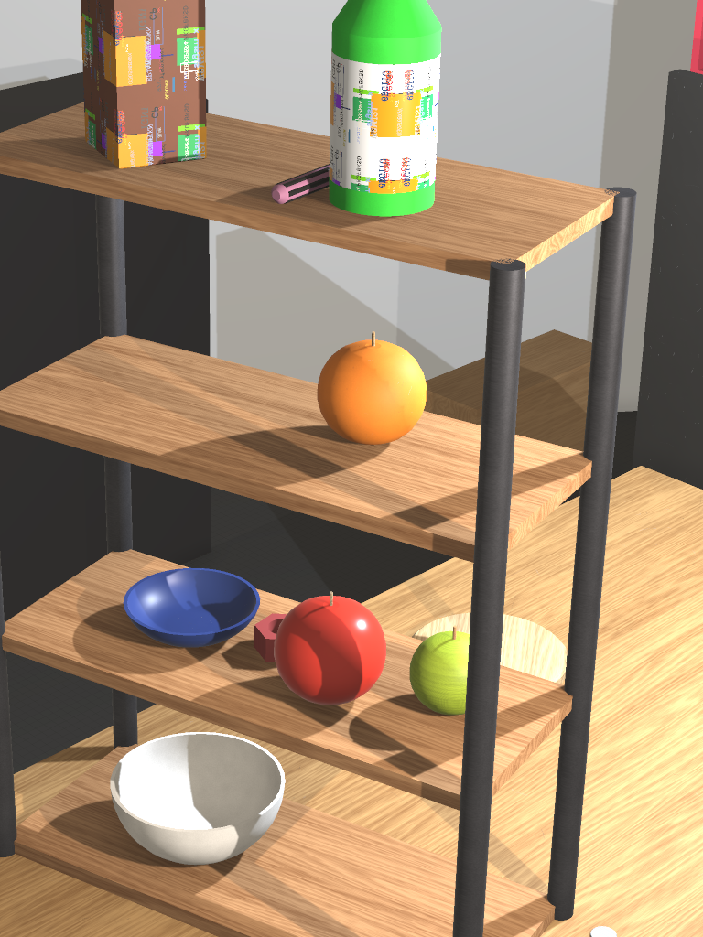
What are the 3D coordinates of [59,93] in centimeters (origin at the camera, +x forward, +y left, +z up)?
(323.0, 46.7, 59.8)

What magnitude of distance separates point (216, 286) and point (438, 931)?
247.7cm

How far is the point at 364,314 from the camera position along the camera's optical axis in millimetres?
3984

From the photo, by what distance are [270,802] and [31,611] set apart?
250 millimetres

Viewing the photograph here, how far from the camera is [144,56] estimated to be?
132.9 centimetres

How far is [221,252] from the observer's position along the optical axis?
387.0cm

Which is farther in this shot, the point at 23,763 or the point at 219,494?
the point at 219,494

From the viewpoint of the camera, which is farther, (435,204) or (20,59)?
(20,59)

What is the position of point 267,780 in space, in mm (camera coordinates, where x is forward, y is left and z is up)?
(1655, 68, -256)

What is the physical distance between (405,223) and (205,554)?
7.730 feet

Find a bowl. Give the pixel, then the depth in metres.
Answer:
(191, 606), 1.591 metres

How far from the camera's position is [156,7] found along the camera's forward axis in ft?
4.328

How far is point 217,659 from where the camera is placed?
5.016 ft

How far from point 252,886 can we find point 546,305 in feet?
8.490

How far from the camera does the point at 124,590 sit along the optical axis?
1620 mm

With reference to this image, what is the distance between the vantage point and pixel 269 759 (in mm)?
1652

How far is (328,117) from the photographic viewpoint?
12.452 feet
